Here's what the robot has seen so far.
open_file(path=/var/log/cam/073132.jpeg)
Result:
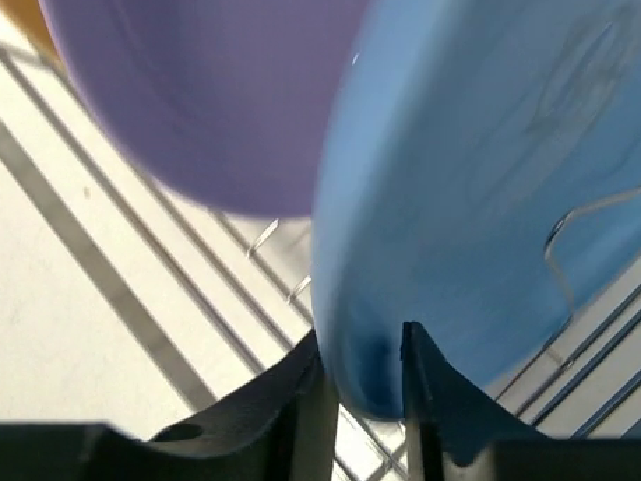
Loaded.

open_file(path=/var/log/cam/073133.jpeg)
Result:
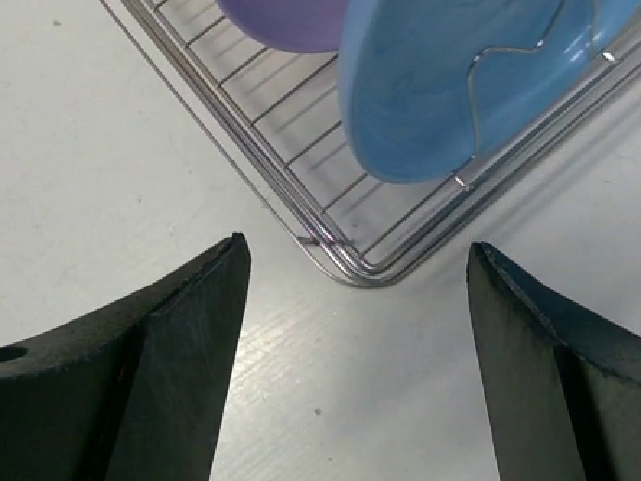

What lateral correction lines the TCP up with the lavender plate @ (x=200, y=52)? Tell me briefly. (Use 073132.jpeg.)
The lateral offset of the lavender plate @ (x=200, y=52) from the gripper fingertips is 2 in left.

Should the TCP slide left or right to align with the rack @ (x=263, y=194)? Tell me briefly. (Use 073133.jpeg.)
Aligning the TCP with the rack @ (x=263, y=194) requires a shift to the left.

